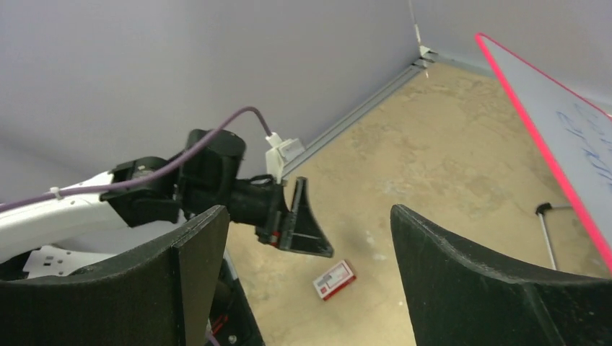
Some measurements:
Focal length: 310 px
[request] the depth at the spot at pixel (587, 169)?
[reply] The scene depth at the spot at pixel (587, 169) is 28.2 cm.
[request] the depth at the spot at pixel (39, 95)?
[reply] The scene depth at the spot at pixel (39, 95) is 54.5 cm.
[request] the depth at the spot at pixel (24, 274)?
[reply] The scene depth at the spot at pixel (24, 274) is 41.1 cm.
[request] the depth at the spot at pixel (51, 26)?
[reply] The scene depth at the spot at pixel (51, 26) is 50.9 cm.
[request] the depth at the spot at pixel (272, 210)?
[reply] The scene depth at the spot at pixel (272, 210) is 41.6 cm.
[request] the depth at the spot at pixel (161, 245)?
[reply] The scene depth at the spot at pixel (161, 245) is 9.4 cm.
